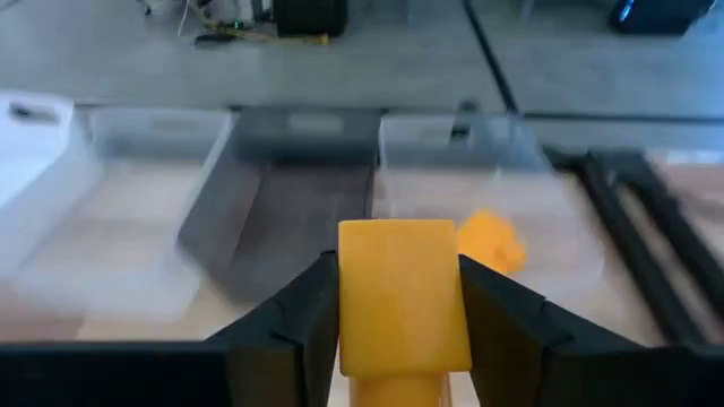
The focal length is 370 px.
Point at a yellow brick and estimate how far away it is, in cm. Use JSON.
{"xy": [403, 291], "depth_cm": 9.0}
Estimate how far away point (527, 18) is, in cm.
305.8
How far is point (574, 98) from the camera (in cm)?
223.0
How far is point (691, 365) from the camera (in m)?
0.04
